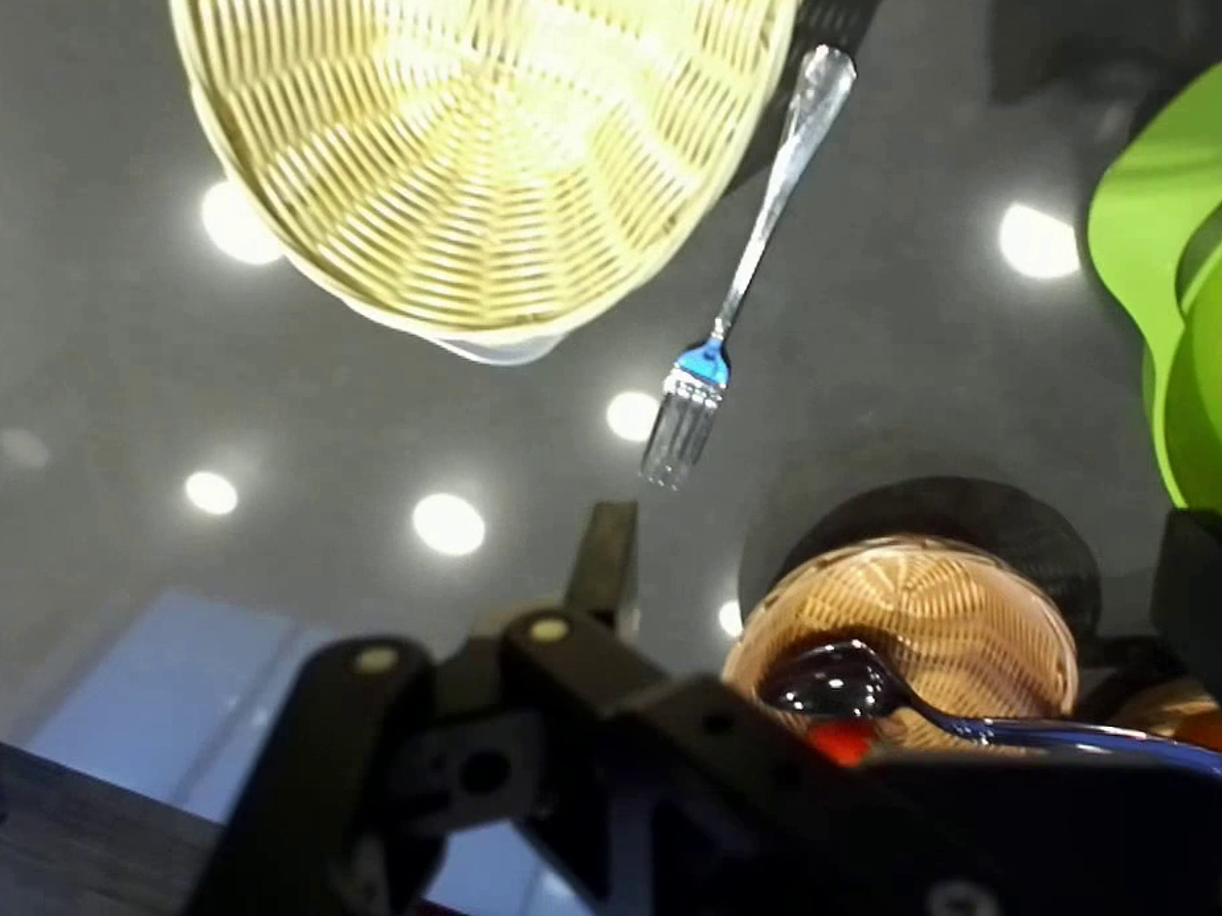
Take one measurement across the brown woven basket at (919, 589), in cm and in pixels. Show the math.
True span ≈ 13.9 cm
Edges: (754, 612), (1071, 634)
Span in pixels = √((1071 − 754)² + (634 − 612)²) = 318 px
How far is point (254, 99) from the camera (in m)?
0.30
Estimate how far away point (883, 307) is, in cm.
41.1
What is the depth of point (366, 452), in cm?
49.9
